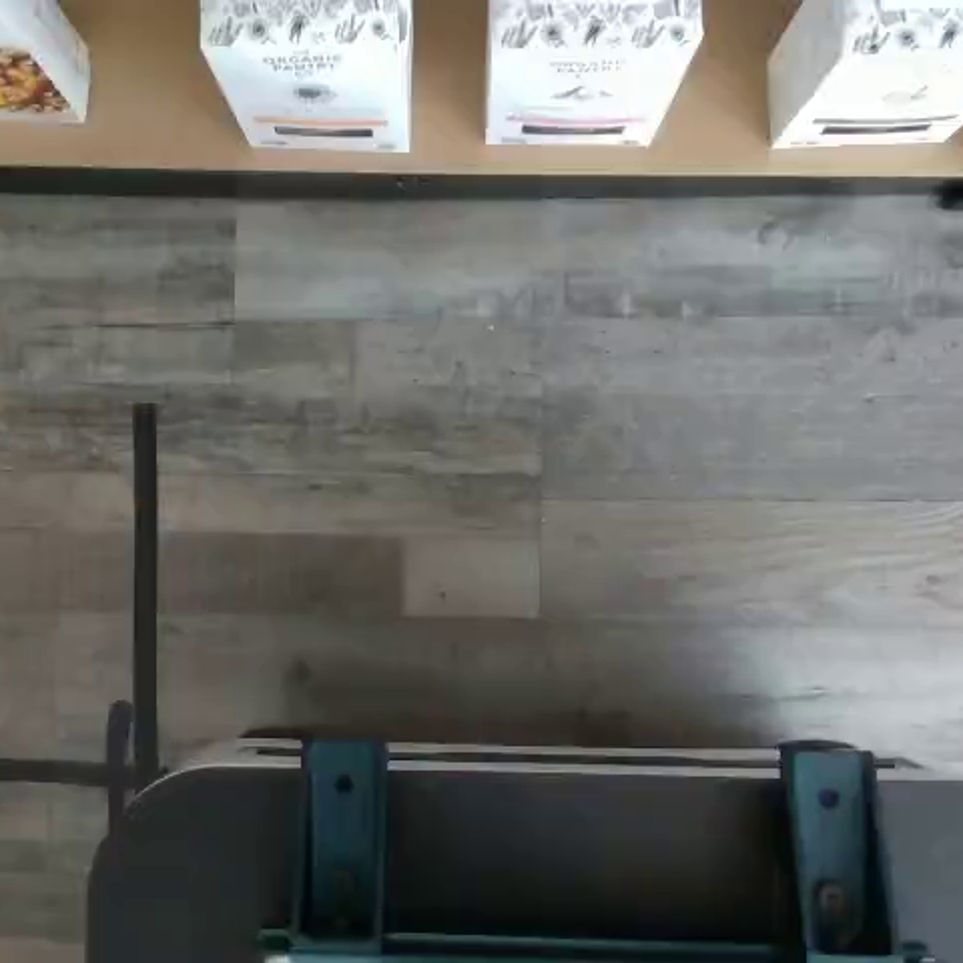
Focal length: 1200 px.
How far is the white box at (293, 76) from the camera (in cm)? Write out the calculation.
Real size ≈ 12.1 cm
Edges: (217, 76), (410, 76)
Size in the image = 410 − 217 = 193 px
Distance from the camera = focal length × real size / size in the image = 1200 × 12.1 / 193 = 75.2 cm
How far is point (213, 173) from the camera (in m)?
0.92
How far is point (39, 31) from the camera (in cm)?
79.4
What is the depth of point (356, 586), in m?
0.95
